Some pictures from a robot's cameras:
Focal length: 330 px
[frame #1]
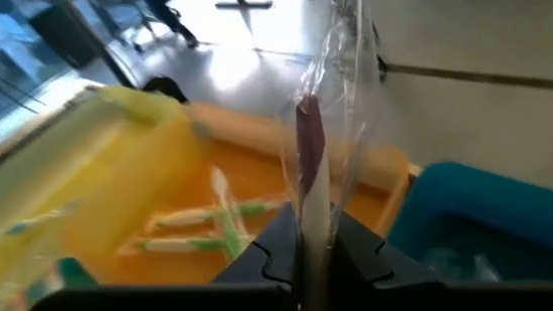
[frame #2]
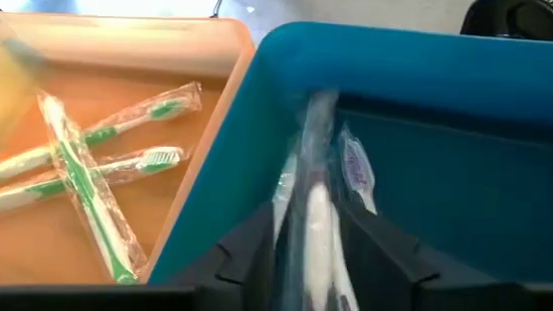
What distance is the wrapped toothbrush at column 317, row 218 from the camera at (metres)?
0.17
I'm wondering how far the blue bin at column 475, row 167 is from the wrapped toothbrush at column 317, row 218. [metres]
0.09
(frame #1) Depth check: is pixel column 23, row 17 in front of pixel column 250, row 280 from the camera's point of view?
nope
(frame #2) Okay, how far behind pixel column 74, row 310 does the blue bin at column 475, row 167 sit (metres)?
0.14
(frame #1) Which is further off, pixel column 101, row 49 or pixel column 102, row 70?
pixel column 102, row 70
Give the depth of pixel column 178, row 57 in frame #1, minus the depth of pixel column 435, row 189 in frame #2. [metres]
2.62
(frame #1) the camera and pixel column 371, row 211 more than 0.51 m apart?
nope
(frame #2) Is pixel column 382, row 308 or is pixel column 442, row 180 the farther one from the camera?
pixel column 442, row 180
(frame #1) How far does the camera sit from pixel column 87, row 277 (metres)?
0.24
